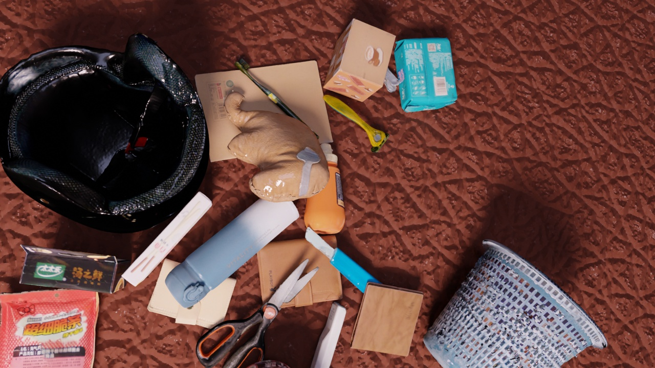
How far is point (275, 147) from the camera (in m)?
0.690
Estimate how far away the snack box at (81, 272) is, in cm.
64.5
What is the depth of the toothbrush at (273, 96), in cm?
78.1
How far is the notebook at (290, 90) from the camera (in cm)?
78.6
